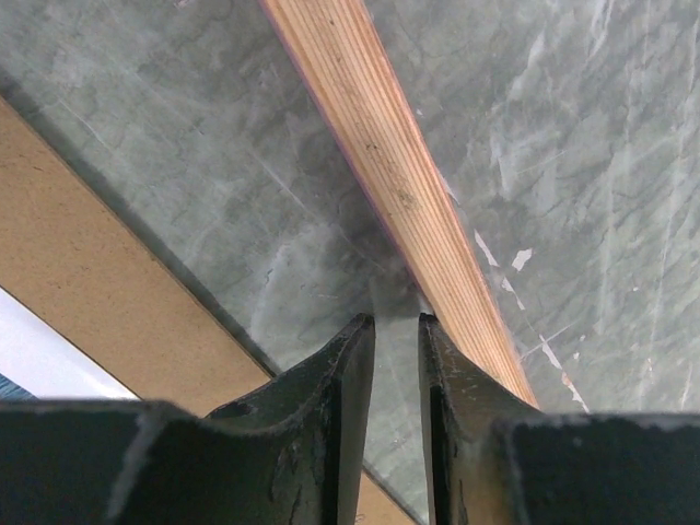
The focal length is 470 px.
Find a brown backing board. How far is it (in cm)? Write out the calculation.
Location: (38, 234)
Edges: (20, 300), (110, 213)
Span in pixels = sqrt((110 - 20)^2 + (300 - 213)^2) = 125 px
Real span ≈ 3.0 cm
Depth = focal length * real span / span in pixels = 470 * 3.0 / 125 = 11.3 cm
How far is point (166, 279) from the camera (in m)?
0.12
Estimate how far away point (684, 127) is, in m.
0.16
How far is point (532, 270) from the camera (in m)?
0.17
